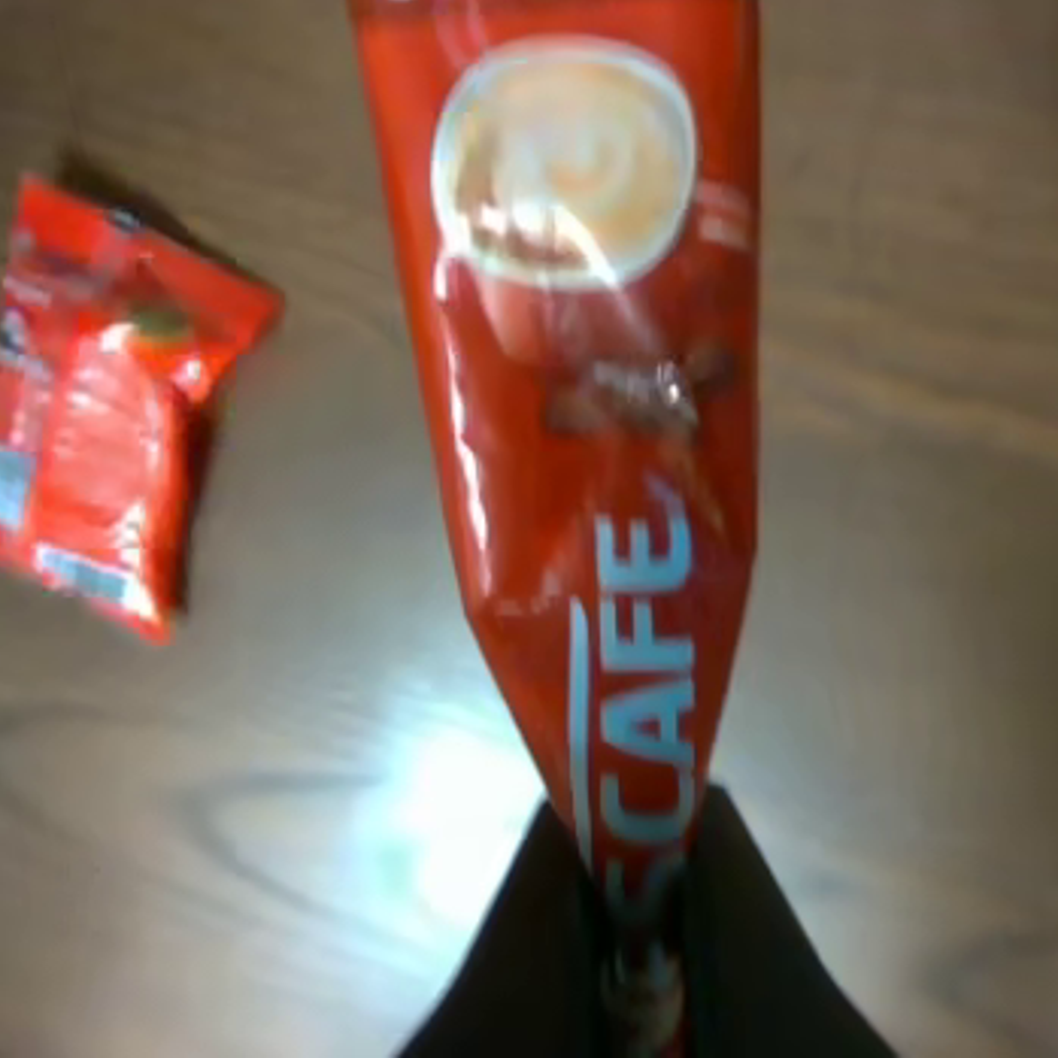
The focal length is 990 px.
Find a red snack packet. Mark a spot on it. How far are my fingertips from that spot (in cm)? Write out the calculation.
Where the fingertips would meet: at (613, 869), depth ≈ 9.5 cm
Red snack packet: at (128, 319), depth ≈ 38.7 cm
Ahead = object depth − fingertip depth = 38.7 − 9.5 = 29.2 cm
Right of the fingertips ≈ -19.2 cm
Down from the fingertips ≈ -10.9 cm
Straight-line distance = √(ahead² + right² + down²) = √(29.2² + (-19.2)² + (-10.9)²) = 36.6 cm
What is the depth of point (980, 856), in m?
0.393
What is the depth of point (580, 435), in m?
0.071
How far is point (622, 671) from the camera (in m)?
0.073
